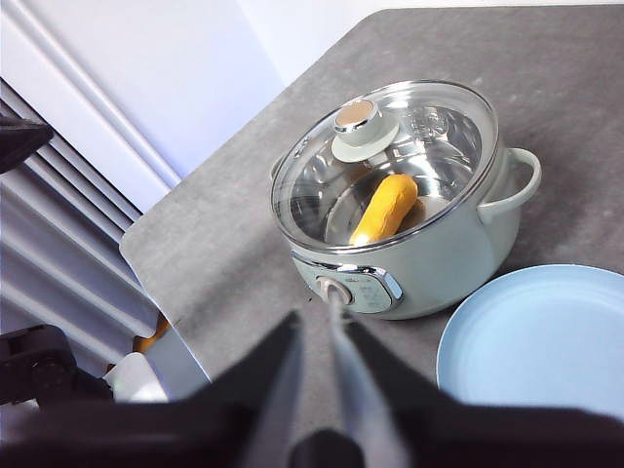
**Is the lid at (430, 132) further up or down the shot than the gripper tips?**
Up.

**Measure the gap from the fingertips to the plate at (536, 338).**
32.5 cm.

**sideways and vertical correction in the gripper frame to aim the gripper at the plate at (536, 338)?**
Right 19.1 cm, then down 15.5 cm.

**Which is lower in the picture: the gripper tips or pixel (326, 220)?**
The gripper tips.

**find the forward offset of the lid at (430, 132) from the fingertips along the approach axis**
35.6 cm.

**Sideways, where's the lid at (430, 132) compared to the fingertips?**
Right 11.8 cm.

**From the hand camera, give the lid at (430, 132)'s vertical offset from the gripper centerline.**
Up 0.3 cm.

